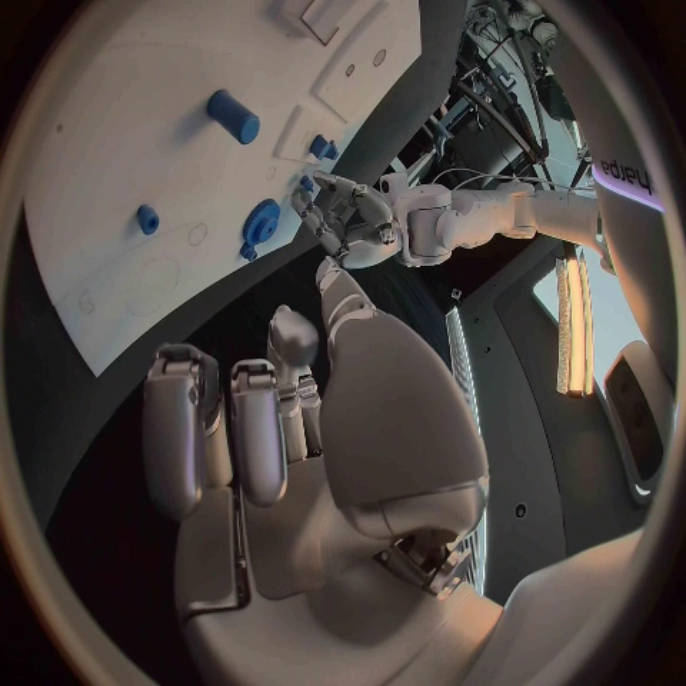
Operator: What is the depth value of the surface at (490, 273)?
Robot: 235.1 centimetres.
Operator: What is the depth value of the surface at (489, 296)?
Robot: 220.3 centimetres.
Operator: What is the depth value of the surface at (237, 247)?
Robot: 24.6 centimetres.
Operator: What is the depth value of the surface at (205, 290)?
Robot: 24.9 centimetres.
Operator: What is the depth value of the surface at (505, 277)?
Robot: 208.2 centimetres.
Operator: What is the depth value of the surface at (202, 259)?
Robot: 19.0 centimetres.
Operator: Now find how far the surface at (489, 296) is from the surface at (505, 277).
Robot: 35.3 centimetres.
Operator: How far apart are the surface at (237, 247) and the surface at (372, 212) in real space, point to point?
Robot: 19.6 centimetres.
